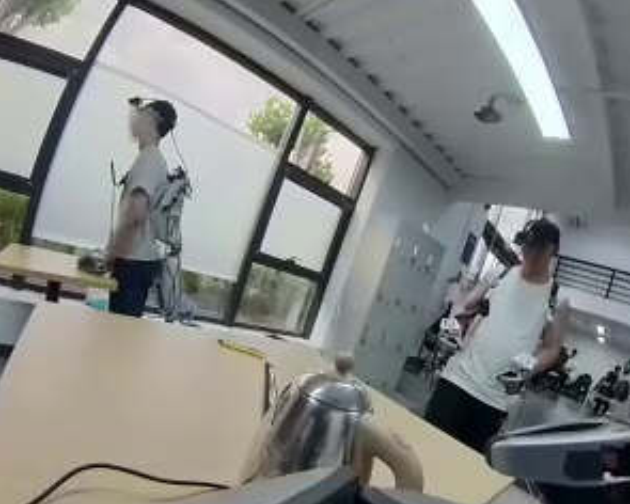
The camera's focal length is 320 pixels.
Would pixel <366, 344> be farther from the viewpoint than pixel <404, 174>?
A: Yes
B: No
B
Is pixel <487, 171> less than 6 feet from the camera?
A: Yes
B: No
B
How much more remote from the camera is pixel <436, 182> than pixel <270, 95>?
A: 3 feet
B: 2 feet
A
